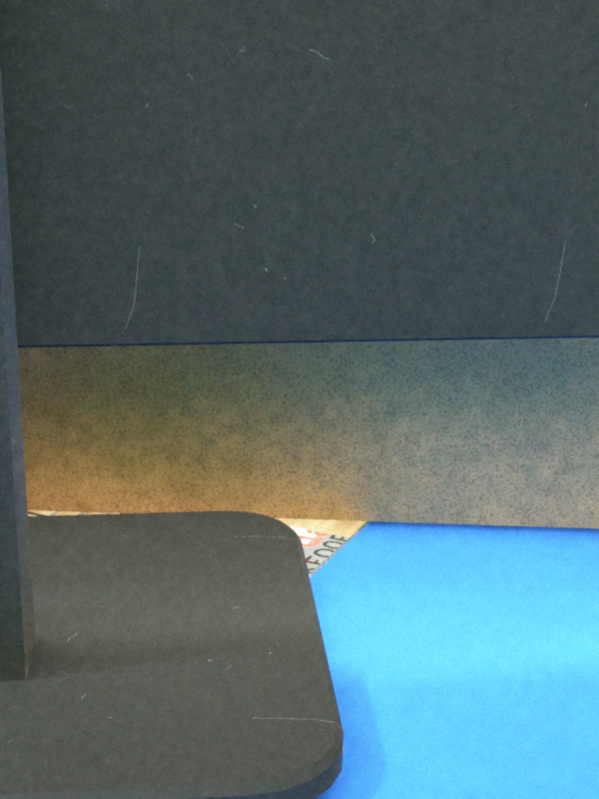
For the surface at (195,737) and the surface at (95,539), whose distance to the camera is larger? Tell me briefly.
The surface at (95,539) is farther.
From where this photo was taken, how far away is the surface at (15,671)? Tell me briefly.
The camera is 0.362m from the surface at (15,671).
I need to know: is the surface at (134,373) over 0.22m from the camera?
Yep
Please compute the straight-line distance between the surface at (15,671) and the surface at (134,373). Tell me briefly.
Just about 0.146m.
